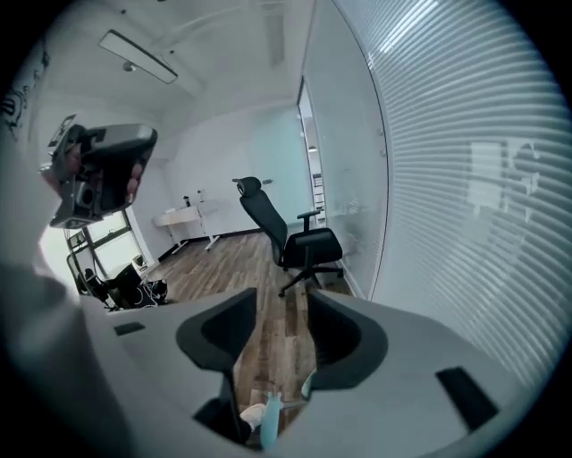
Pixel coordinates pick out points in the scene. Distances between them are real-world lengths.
(1) Q: distance between the point at (294, 132) and the point at (327, 139)?
Solution: The point at (294, 132) and the point at (327, 139) are 1.4m apart.
(2) So how far away from us is the point at (387, 119) in this picture?
Solution: In this image, the depth of the point at (387, 119) is roughly 0.4m.
(3) Guess how far the point at (294, 132) is from the lens.
Solution: The point at (294, 132) sits 2.2m from the camera.
(4) Hey, which is nearer the camera, the point at (288, 102) or the point at (209, 200)?
Solution: Measured from the camera, the closer of the point at (288, 102) and the point at (209, 200) is the point at (288, 102).
(5) What is the distance between the camera and the point at (399, 190)?
Solution: From the viewpoint of this photo, the point at (399, 190) is 0.5m away.
